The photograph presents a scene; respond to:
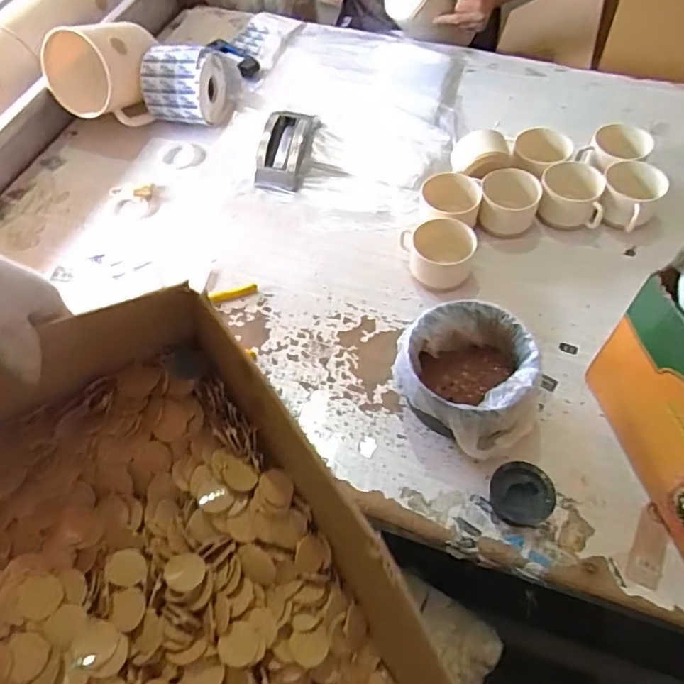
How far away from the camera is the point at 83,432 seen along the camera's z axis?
1.558 ft

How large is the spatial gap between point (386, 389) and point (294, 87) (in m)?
0.675

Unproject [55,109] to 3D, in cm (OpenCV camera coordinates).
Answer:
(-53.8, -43.7, 105.6)

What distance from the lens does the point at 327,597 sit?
0.468m

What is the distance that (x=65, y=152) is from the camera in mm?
1017

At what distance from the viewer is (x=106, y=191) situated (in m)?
0.967

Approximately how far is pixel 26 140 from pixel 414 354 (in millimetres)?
838

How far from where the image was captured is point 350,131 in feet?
3.339

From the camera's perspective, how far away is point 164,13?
1.298m

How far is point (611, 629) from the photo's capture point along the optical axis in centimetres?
102.6

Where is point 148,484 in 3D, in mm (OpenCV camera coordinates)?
(-166, 123, 483)

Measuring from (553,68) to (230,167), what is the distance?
676mm

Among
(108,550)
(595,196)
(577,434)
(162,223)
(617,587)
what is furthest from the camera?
(162,223)

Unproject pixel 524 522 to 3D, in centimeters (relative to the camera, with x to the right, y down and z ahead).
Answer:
(20.3, 20.0, 62.4)

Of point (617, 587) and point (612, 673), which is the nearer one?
point (617, 587)

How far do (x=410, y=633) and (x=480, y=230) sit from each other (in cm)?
61.9

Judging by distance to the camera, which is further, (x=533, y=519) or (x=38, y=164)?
(x=38, y=164)

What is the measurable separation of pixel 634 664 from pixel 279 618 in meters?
0.862

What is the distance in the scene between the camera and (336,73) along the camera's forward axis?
1.135m

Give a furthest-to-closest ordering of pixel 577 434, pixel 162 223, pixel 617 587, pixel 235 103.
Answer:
pixel 235 103
pixel 162 223
pixel 577 434
pixel 617 587

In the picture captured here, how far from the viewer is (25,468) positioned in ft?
1.504

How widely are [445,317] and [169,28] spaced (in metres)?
1.061

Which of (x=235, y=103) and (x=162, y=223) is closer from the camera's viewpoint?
(x=162, y=223)
